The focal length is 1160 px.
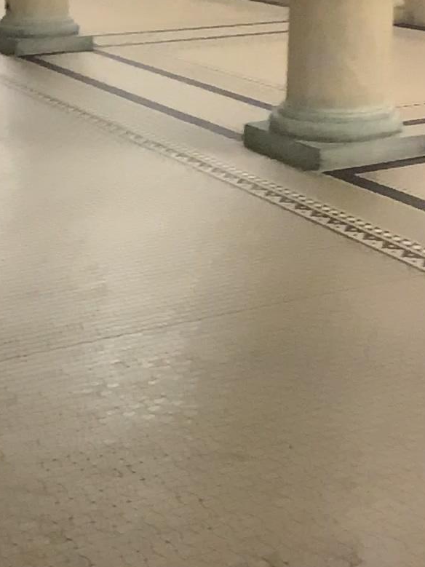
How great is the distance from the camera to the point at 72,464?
9.88 ft

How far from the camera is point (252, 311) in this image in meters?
4.02

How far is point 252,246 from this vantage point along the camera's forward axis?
4.65 m

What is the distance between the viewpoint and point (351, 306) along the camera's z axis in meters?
4.10

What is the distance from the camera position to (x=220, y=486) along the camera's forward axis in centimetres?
293

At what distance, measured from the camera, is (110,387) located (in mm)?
3438

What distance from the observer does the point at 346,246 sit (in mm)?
4696

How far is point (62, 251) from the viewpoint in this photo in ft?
14.8
